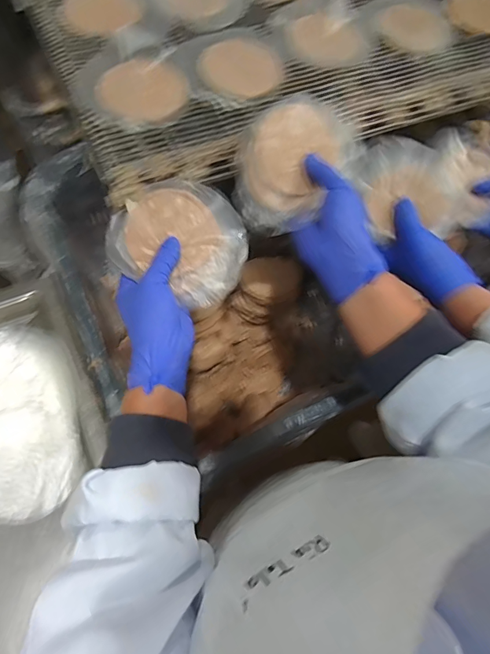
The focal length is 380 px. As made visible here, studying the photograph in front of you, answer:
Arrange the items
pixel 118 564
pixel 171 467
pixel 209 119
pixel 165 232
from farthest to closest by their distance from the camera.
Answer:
pixel 209 119 > pixel 165 232 > pixel 171 467 > pixel 118 564

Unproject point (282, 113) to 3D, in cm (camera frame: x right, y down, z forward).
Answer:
(3.4, -20.8, 37.4)

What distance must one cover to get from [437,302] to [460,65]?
31.2 cm

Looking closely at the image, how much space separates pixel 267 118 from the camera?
37.2cm

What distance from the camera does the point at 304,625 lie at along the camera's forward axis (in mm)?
172

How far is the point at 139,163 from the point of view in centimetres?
36.8

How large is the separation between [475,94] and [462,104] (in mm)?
36

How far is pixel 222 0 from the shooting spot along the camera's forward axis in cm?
45.9

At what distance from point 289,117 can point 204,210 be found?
0.402ft

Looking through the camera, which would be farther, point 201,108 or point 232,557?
point 201,108

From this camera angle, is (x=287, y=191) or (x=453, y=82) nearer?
(x=287, y=191)

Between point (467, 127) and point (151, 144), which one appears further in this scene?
point (467, 127)

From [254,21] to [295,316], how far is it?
0.408 m

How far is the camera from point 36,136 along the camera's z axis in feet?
2.101

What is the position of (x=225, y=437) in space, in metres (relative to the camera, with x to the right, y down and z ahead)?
(-0.033, 0.177, 0.604)

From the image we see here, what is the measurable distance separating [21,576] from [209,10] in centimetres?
66.9

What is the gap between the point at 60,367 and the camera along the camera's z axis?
0.447m

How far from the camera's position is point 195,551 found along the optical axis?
0.274 metres

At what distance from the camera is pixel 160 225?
1.180 ft

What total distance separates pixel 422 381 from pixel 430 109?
33.3 centimetres

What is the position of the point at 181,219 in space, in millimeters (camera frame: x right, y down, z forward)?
(-63, -105, 366)

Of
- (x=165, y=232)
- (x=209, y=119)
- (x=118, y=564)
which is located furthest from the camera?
(x=209, y=119)

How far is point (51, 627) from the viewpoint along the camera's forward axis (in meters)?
0.203
